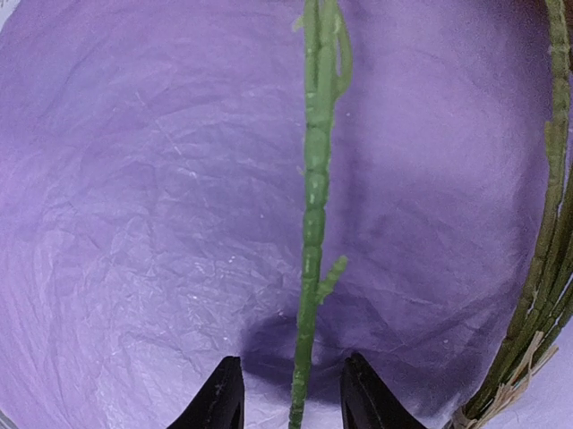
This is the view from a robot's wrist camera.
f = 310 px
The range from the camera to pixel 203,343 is 0.10 m.
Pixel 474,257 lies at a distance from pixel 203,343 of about 0.10 m.
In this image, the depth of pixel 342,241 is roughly 0.09 m.
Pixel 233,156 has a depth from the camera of 0.09 m.
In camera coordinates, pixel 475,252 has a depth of 0.08 m.
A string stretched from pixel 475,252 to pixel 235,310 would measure 0.08 m.
